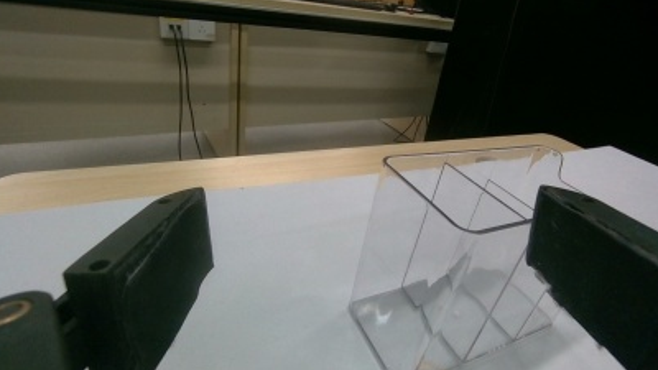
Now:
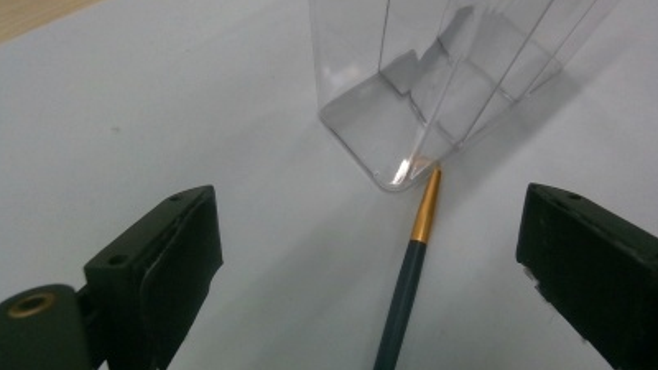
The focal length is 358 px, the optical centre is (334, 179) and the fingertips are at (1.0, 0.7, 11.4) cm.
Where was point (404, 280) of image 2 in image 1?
out of view
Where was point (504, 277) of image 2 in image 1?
out of view
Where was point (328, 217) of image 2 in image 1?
out of view
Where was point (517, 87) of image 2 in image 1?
[511, 325]
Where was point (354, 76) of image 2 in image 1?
[382, 286]
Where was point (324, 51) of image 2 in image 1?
[364, 264]
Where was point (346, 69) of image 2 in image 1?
[377, 280]
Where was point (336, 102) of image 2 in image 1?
[365, 300]
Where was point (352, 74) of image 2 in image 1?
[381, 284]
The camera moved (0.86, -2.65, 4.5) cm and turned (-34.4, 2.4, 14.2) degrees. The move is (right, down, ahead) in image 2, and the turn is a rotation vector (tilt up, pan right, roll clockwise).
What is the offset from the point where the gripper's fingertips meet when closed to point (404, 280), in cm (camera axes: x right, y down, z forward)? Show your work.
In image 1: out of view, so can't triangulate
Estimated depth ≈ 14.0 cm
Right of the camera = (x − centre x) × depth ÷ focal length = (404 − 334) × 14.0 ÷ 358 = 2.7 cm
Down from the camera = (y − centre y) × depth ÷ focal length = (280 − 179) × 14.0 ÷ 358 = 3.9 cm
Offset = (right, down, depth) − fingertips = (2.7, 3.9, 14.0) − (1.0, 0.7, 11.4) = (1.7, 3.2, 2.6) cm
Between the fingers? no
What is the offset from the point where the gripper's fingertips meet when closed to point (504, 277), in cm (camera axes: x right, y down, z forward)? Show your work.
In image 1: out of view, so can't triangulate
Estimated depth ≈ 14.3 cm
Right of the camera = (x − centre x) × depth ÷ focal length = (504 − 334) × 14.3 ÷ 358 = 6.8 cm
Down from the camera = (y − centre y) × depth ÷ focal length = (277 − 179) × 14.3 ÷ 358 = 3.9 cm
Offset = (right, down, depth) − fingertips = (6.8, 3.9, 14.3) − (1.0, 0.7, 11.4) = (5.8, 3.2, 2.9) cm
Between the fingers? no
